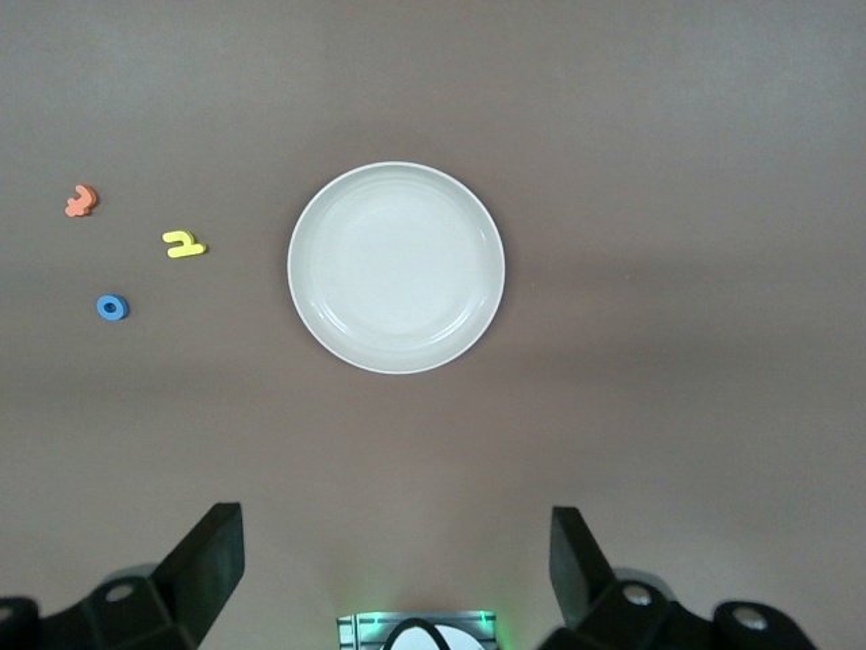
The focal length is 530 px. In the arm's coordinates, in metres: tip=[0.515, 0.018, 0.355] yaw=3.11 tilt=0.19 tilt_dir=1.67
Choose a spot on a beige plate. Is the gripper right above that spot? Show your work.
Beige plate: pixel (397, 266)
Going straight down, the gripper lands at: (411, 278)
Gap right in the picture ≈ -0.013 m
Gap up in the picture ≈ 0.013 m
Picture right, in the arm's axes = (cos(yaw), sin(yaw)) = (cos(3.11), sin(3.11)) = (-1.000, 0.032)
Picture up, in the arm's axes = (-sin(yaw), cos(yaw)) = (-0.032, -1.000)
Move = gap right × picture right + gap up × picture up = -0.013 × (-1.000, 0.032) + 0.013 × (-0.032, -1.000) = (0.013, -0.013) m
Goal = tip + move = (0.515, 0.018) + (0.013, -0.013) = (0.528, 0.005) m
Length of the move = √(0.013² + (-0.013)²) = 0.018 m
Lined up (within 0.02 m)? 0.018 < 0.02, so yes
